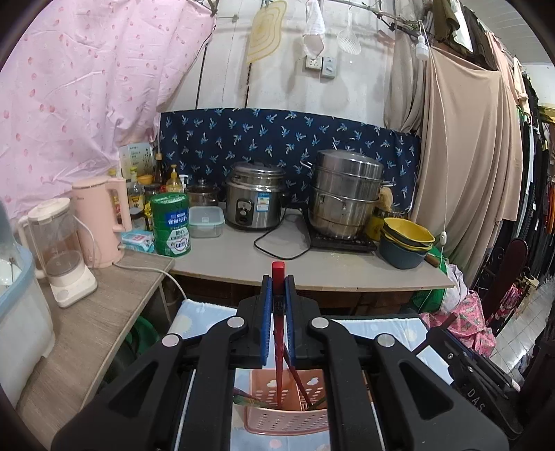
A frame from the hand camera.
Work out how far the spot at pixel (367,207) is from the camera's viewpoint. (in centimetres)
75.9 centimetres
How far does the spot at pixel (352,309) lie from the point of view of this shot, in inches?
32.0 inches
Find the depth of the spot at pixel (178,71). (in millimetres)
811 millimetres
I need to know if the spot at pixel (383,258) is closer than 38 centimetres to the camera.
No
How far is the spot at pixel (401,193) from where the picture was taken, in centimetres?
97.7 centimetres
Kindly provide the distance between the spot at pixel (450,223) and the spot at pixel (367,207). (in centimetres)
75.4 centimetres
